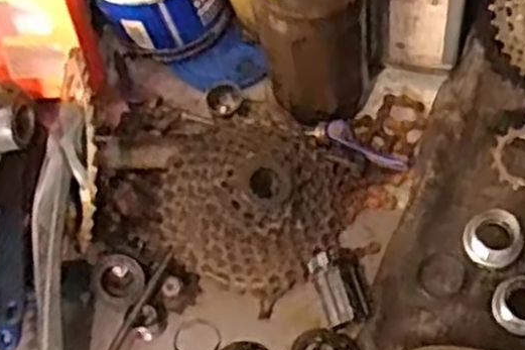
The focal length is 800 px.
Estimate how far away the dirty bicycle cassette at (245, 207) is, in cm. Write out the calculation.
Edges: (180, 144), (338, 244)
True size ≈ 13.6 cm
Size in the image = √((338 − 180)² + (244 − 144)²) = 187 px
Distance = focal length × true size / size in the image = 800 × 13.6 / 187 = 58.2 cm
